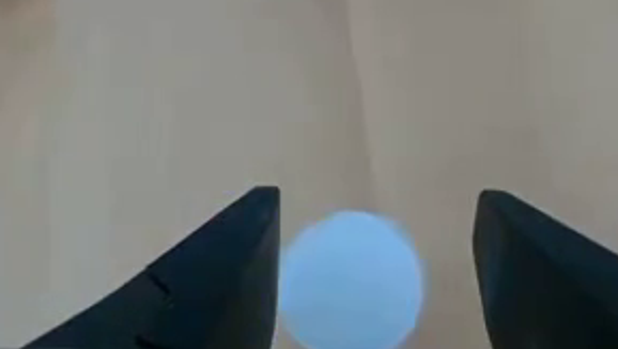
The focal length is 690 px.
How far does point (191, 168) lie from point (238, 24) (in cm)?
4.8

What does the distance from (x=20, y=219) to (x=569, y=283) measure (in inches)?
6.62

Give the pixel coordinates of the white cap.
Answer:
(351, 287)

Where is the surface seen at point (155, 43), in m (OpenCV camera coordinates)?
(-0.048, -0.041, 0.213)

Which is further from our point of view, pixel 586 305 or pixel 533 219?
pixel 533 219

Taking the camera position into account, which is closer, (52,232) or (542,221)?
(542,221)

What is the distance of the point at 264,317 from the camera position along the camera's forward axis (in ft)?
0.305

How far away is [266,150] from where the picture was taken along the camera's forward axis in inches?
7.87

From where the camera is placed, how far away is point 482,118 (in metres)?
0.197

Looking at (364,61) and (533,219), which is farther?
(364,61)

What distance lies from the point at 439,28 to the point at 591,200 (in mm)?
65

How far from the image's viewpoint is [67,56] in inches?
8.46

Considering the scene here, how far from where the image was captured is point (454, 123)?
197 mm

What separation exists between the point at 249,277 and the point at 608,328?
3.8 cm

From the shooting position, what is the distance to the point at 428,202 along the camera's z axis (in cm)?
19.1

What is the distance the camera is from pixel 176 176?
0.200m

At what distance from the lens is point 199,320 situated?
6.7 centimetres

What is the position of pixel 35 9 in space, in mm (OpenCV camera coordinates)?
(-89, -54, 221)
